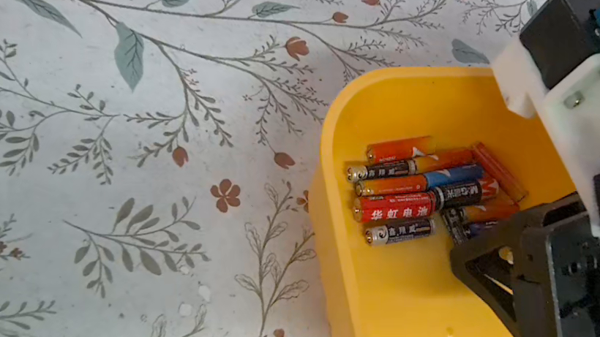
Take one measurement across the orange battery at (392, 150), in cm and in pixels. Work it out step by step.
True size ≈ 4.2 cm
Opposite edges: (365, 155), (433, 144)
Size in the image = √((433 - 365)² + (155 - 144)²) = 69 px
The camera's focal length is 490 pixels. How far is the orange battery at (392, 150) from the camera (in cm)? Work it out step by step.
Distance from the camera = focal length · true size / size in the image = 490 · 4.2 / 69 = 29.8 cm
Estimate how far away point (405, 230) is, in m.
0.28
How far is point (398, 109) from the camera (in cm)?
26.2
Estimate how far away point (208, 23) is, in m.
0.29
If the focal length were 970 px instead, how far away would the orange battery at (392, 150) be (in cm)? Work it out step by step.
Distance from the camera = focal length · true size / size in the image = 970 · 4.2 / 69 = 59.0 cm
